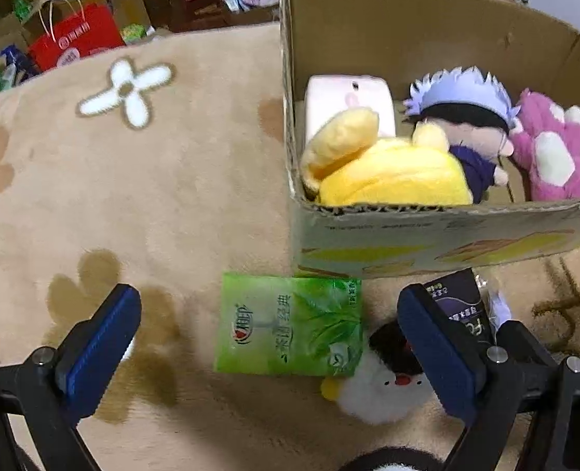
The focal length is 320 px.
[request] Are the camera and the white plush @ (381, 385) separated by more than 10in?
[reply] no
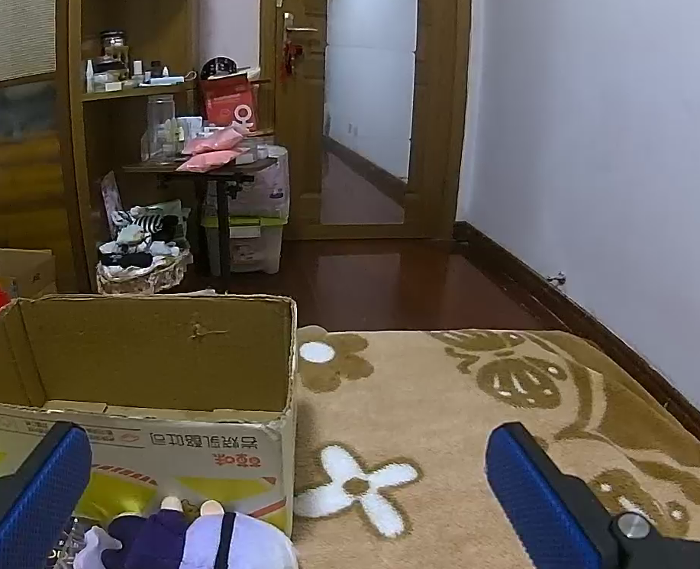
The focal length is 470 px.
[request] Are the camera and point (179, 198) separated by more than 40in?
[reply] yes
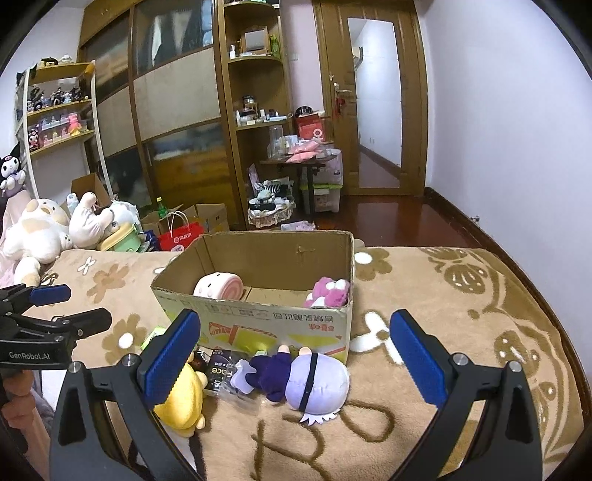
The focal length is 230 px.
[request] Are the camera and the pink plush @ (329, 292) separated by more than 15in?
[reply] no
